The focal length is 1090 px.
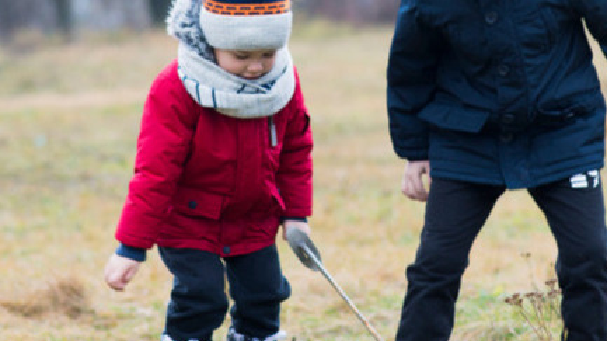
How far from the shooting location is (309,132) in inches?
131

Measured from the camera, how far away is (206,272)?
3.13m

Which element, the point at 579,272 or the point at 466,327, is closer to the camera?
the point at 579,272

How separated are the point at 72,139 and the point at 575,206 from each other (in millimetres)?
8818

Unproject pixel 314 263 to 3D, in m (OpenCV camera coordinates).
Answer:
(0.03, 0.25, 2.98)

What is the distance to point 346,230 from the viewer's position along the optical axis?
259 inches

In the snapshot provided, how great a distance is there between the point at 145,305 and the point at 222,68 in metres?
2.29

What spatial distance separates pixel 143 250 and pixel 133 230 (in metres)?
0.06

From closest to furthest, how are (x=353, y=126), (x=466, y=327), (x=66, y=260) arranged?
(x=466, y=327) → (x=66, y=260) → (x=353, y=126)

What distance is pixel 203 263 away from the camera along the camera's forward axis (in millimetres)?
3137

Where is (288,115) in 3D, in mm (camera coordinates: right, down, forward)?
(-45, -160, 3189)

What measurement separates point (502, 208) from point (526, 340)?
3.28 meters

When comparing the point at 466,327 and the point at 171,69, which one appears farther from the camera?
the point at 466,327

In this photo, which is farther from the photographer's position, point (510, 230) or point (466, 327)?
point (510, 230)

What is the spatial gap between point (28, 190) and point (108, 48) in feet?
48.5

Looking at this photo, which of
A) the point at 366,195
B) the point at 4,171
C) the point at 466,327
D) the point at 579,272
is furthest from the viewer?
the point at 4,171

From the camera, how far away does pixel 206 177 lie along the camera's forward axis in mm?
3089

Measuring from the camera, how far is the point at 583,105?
2.82 meters

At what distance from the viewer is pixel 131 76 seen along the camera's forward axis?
17.5 m

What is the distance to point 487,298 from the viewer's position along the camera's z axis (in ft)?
15.7

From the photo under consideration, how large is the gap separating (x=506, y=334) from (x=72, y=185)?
5153 millimetres

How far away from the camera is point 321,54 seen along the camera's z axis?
66.8 feet

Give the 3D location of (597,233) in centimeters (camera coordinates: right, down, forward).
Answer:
(76, 16, 279)
